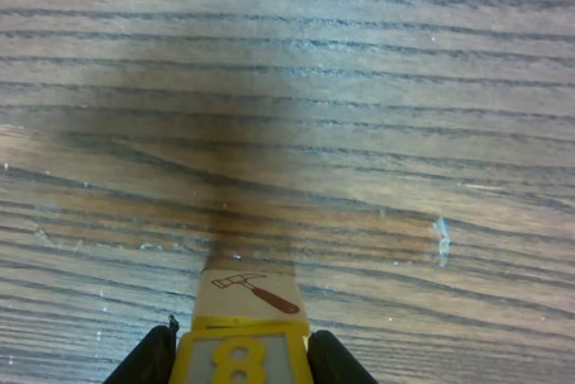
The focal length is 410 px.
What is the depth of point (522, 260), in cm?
13.5
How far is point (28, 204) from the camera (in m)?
0.13
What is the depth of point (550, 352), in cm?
14.3
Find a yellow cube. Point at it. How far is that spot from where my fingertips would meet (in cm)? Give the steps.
Where the fingertips would meet: pixel (252, 350), depth ≈ 9.5 cm
Yellow cube: pixel (241, 379), depth ≈ 7.7 cm
Ahead = object depth - fingertip depth = 7.7 - 9.5 = -1.8 cm
Right of the fingertips ≈ -0.2 cm
Down from the fingertips ≈ -0.1 cm
Distance = sqrt(ahead^2 + right^2 + down^2) = sqrt((-1.8)^2 + (-0.2)^2 + (-0.1)^2) = 1.8 cm
